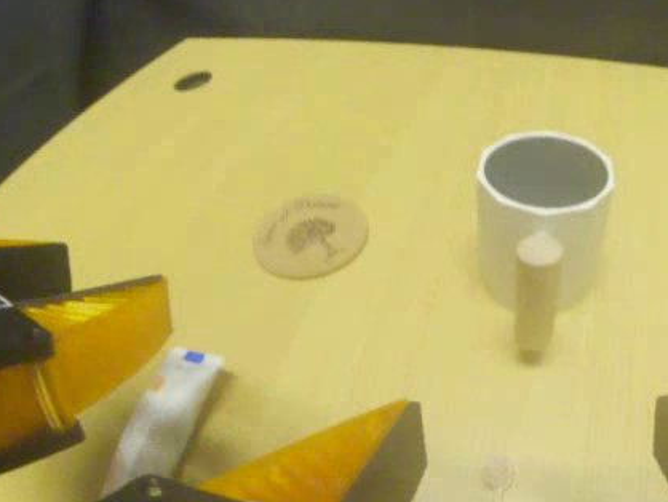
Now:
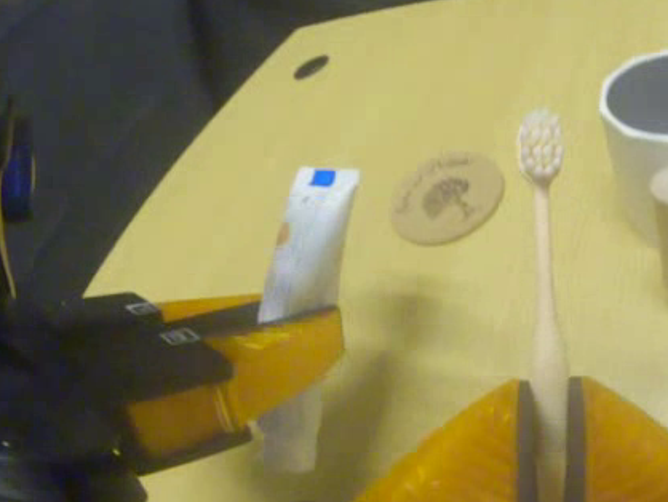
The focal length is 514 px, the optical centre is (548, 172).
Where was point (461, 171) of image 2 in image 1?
[328, 214]
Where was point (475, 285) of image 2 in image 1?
[330, 322]
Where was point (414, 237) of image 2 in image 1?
[274, 269]
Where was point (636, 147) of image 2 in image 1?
[506, 214]
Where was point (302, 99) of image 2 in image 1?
[178, 112]
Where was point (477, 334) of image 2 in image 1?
[327, 367]
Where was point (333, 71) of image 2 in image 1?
[213, 89]
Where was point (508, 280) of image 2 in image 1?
[362, 324]
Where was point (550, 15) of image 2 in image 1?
[432, 75]
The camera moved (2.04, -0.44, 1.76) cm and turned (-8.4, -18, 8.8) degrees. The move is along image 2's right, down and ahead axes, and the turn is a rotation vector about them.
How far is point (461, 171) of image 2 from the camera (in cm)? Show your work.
Same point in image 1: (328, 214)
Lens distortion: too large to triangulate
Depth ≈ 38.4 cm
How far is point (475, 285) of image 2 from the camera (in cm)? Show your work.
Same point in image 1: (330, 322)
Lens distortion: too large to triangulate
Depth ≈ 30.4 cm
